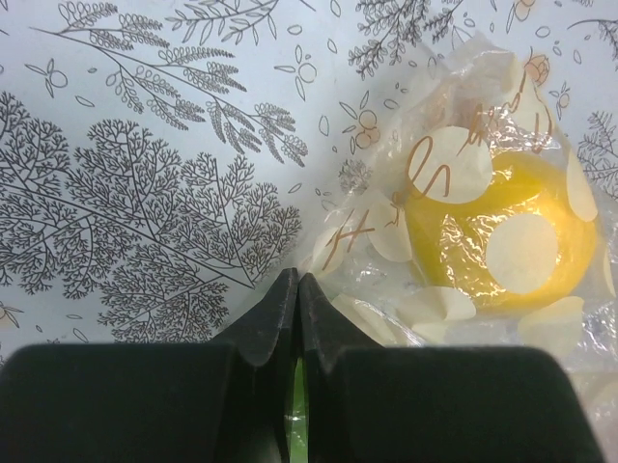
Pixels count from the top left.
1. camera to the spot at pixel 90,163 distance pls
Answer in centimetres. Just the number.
14.8
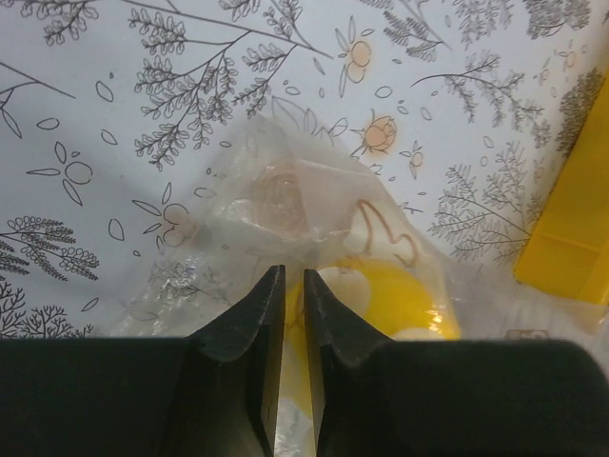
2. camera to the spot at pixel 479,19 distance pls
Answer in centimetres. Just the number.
19.1
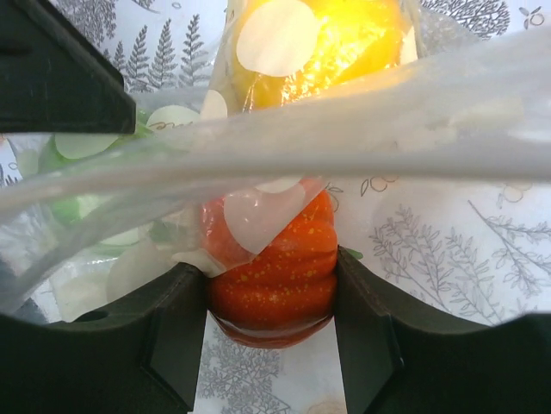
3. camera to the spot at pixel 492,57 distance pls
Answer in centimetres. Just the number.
16.7
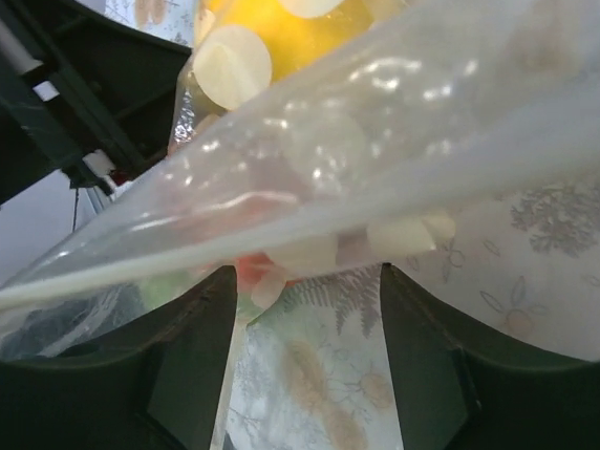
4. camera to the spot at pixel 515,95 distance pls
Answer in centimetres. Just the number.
13.1
